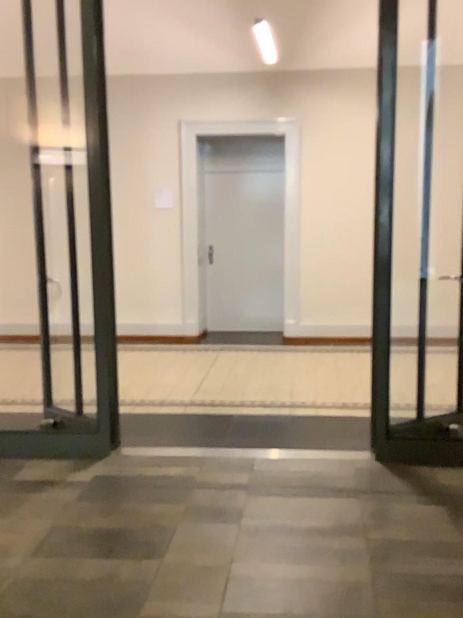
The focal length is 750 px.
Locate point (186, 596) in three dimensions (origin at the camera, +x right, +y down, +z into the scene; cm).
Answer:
(-18, 114, 297)

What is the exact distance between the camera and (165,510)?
12.5ft

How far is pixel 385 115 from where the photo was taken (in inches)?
171

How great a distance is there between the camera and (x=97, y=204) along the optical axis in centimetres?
454

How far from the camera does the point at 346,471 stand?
14.2 feet

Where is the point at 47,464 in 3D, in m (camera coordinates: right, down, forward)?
(-1.10, 0.93, 4.50)

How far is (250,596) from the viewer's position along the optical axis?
2961 millimetres

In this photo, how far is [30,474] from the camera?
435 centimetres

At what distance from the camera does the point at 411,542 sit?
3.40m

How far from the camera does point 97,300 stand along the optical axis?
4.55 meters

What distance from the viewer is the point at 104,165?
450cm

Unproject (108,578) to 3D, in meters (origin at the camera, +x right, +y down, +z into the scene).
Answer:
(-0.51, 1.12, 3.13)

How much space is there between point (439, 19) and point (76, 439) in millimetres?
3455

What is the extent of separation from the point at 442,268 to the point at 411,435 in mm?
1095
